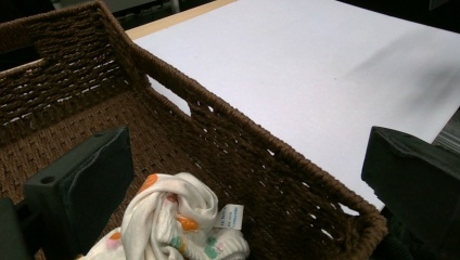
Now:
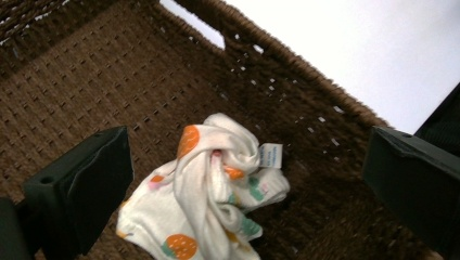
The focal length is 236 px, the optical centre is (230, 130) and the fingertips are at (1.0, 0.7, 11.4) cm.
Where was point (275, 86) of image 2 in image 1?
[227, 141]
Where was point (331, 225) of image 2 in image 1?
out of view
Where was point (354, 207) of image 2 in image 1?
out of view
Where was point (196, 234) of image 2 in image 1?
out of view
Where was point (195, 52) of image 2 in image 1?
[174, 124]
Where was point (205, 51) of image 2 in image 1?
[180, 120]
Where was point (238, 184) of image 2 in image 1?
[191, 239]
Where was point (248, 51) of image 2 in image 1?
[205, 111]
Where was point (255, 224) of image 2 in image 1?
out of view
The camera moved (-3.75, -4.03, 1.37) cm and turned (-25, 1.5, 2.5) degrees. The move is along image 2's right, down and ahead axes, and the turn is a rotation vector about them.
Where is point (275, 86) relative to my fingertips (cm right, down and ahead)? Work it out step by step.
Match in image 1: (227, 141)
Lens distortion: small
Corrected for the turn = (227, 141) rotated by (25, -1.5, -2.5) degrees = (218, 33)
Disparity in x = 218 - 275 = -57 px
Pixels from centre = 218 - 230 = -12 px
Depth = (focal length × move right - pixels from centre × move ahead) / disparity = (236 × (-3.75) - (-12) × 1.37) / (-57) = (-885 - (-16.44)) / (-57) = -868.56 / (-57) = 15.2 cm
Right of the camera = (x - centre x) × depth / focal length = (275 - 230) × 15.2 / 236 = 2.9 cm
Down from the camera = (y - centre y) × depth / focal length = (86 - 130) × 15.2 / 236 = -2.8 cm
From the fingertips = (right, down, depth) - fingertips = (2.9, -2.8, 15.2) - (1.0, 0.7, 11.4) = (1.9, -3.5, 3.8) cm
Between the fingers? no
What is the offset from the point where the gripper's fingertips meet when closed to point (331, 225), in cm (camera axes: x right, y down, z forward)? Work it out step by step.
Match in image 1: out of view, so can't triangulate
Estimated depth ≈ 18.9 cm
Right of the camera = (x - centre x) × depth / focal length = (331 - 230) × 18.9 / 236 = 8.1 cm
Down from the camera = (y - centre y) × depth / focal length = (225 - 130) × 18.9 / 236 = 7.6 cm
From the fingertips = (right, down, depth) - fingertips = (8.1, 7.6, 18.9) - (1.0, 0.7, 11.4) = (7.1, 6.9, 7.5) cm
Between the fingers? no
